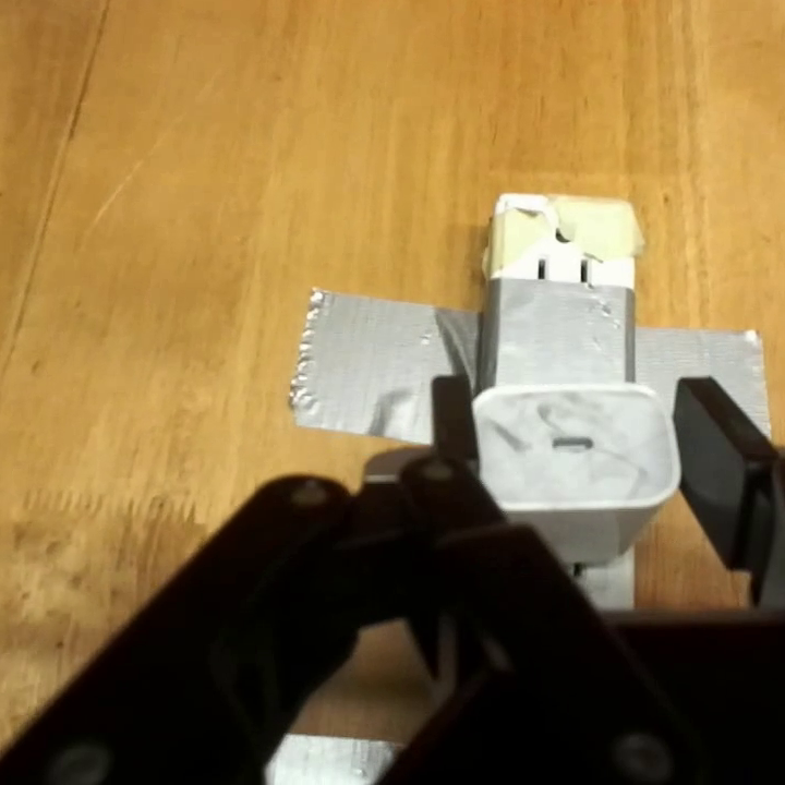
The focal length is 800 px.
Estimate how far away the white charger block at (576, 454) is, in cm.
17.4
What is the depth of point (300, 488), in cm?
11.4
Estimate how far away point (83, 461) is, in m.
0.25
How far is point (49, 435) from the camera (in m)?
0.25
